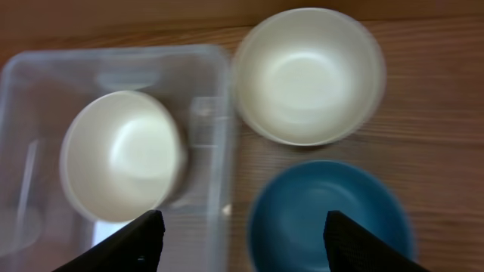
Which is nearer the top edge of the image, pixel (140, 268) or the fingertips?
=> the fingertips
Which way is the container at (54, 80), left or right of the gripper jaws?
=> left
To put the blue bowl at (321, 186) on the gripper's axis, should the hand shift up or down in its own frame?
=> down
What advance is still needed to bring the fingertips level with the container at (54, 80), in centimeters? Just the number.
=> 23.3
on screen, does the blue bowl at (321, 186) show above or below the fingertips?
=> above
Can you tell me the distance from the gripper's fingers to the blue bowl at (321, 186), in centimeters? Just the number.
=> 25.7
